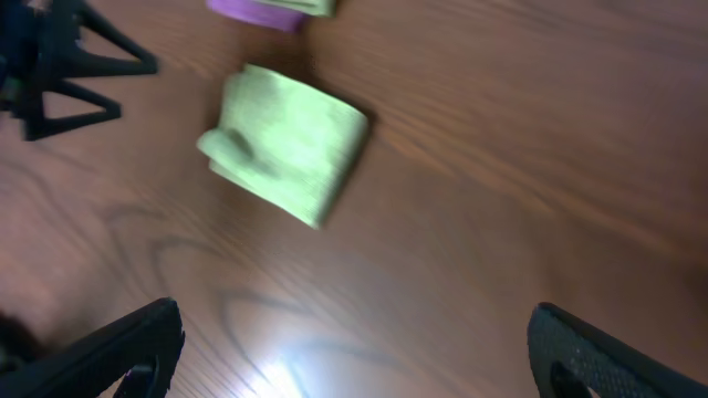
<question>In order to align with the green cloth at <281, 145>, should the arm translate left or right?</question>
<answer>Left.</answer>
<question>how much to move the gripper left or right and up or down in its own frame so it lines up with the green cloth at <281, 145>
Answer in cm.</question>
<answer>7.4 centimetres left; 3.4 centimetres down.</answer>
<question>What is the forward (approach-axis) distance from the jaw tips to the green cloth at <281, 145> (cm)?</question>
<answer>28.8 centimetres.</answer>
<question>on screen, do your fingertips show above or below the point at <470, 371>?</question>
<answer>Above.</answer>
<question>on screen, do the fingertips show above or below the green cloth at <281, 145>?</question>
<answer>Below.</answer>
